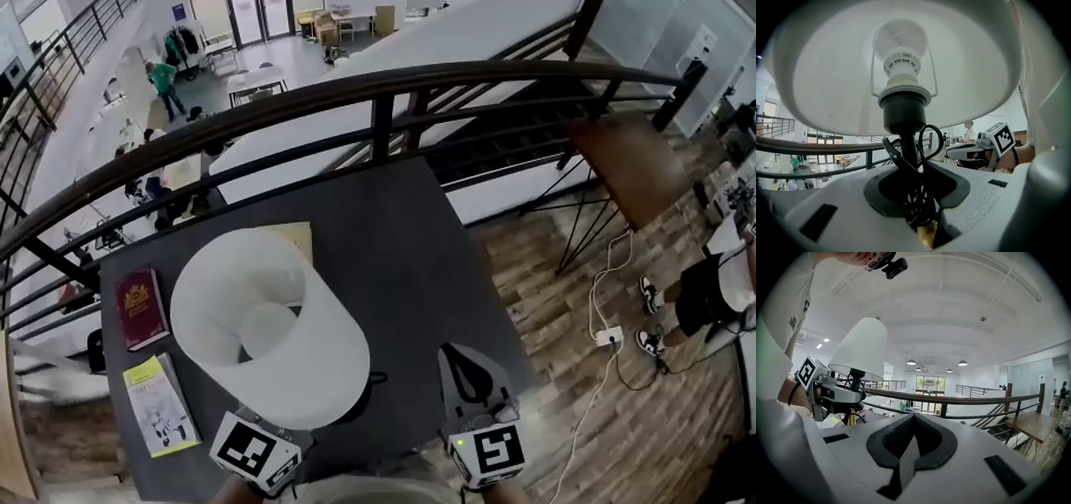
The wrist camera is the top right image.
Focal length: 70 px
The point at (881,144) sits 848 millimeters from the camera.
